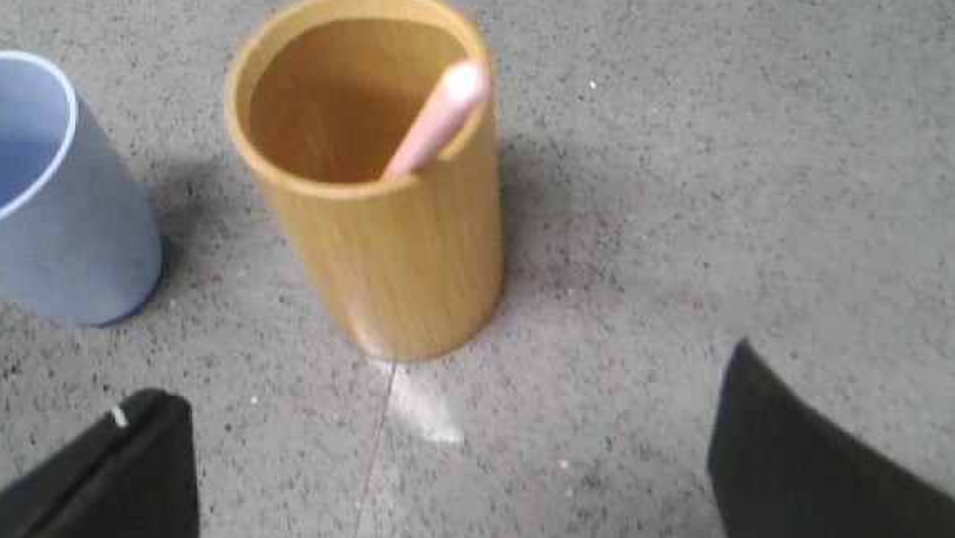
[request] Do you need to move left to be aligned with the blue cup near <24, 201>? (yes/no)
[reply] Yes
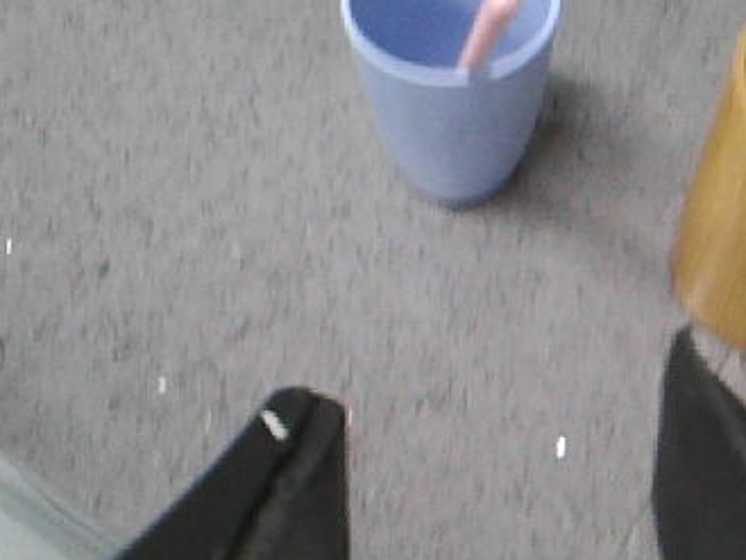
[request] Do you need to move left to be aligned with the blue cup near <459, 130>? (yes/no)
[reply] Yes
